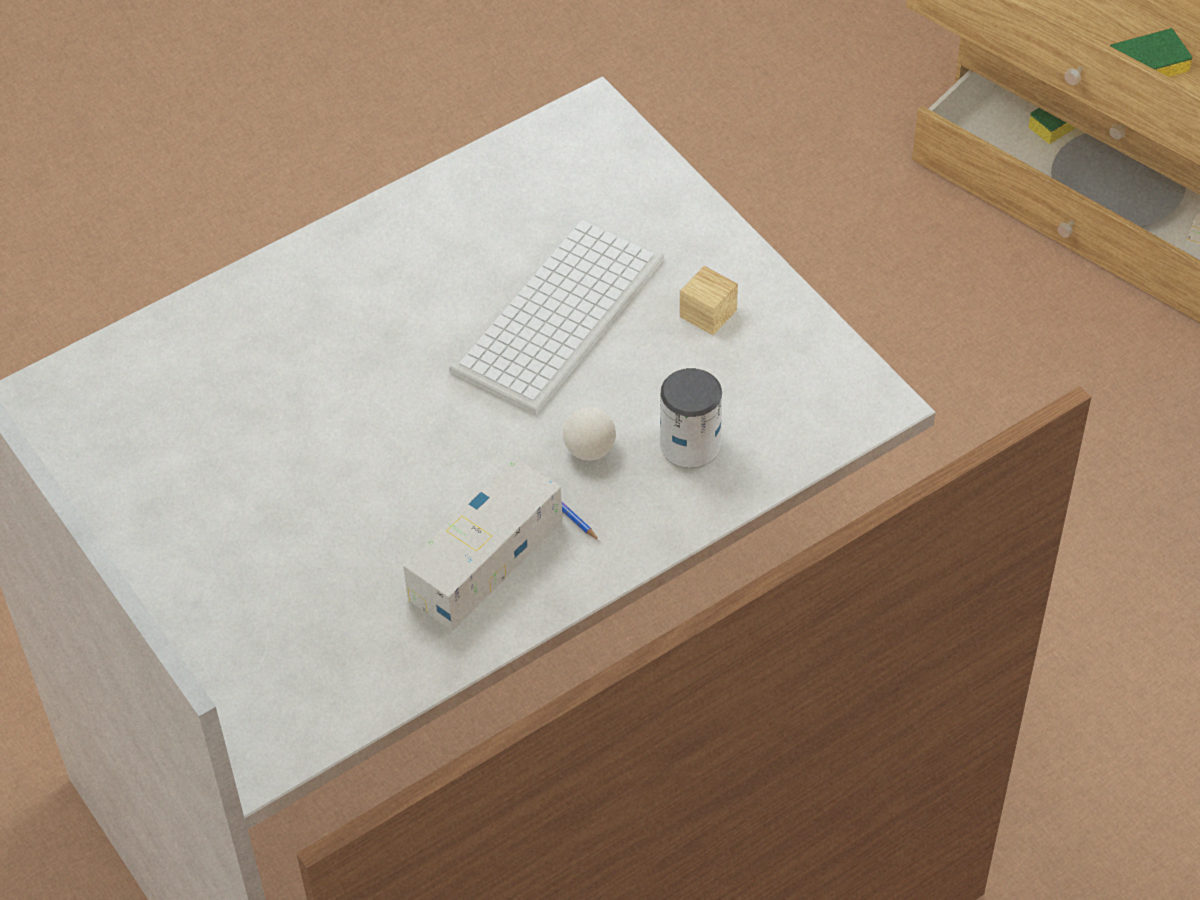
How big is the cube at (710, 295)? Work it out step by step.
Actual span ≈ 7.0 cm
Endpoints: (695, 324), (722, 275)
Apparent span = √((722 − 695)² + (324 − 275)²) = 56 px
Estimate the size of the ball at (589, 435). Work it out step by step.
Actual span ≈ 6.3 cm
Endpoints: (589, 407), (589, 459)
Apparent span = 459 − 407 = 52 px
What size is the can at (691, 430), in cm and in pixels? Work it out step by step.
Actual span ≈ 12.4 cm
Endpoints: (691, 368), (691, 467)
Apparent span = 467 − 368 = 99 px
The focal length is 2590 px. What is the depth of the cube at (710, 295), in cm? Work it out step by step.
Distance = focal length × actual span ÷ apparent span = 2590 × 7.0 ÷ 56 = 323.8 cm
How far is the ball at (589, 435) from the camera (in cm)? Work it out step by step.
Distance = focal length × actual span ÷ apparent span = 2590 × 6.3 ÷ 52 = 313.8 cm
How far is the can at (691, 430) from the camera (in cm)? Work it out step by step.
Distance = focal length × actual span ÷ apparent span = 2590 × 12.4 ÷ 99 = 324.4 cm
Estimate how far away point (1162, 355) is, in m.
4.429
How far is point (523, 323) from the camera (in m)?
3.264
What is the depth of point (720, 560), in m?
4.187
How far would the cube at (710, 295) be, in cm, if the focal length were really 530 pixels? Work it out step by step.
Distance = focal length × actual span ÷ apparent span = 530 × 7.0 ÷ 56 = 66.2 cm
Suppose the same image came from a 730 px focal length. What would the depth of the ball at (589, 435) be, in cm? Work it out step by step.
Distance = focal length × actual span ÷ apparent span = 730 × 6.3 ÷ 52 = 88.4 cm
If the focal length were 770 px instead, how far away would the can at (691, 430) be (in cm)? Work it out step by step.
Distance = focal length × actual span ÷ apparent span = 770 × 12.4 ÷ 99 = 96.4 cm
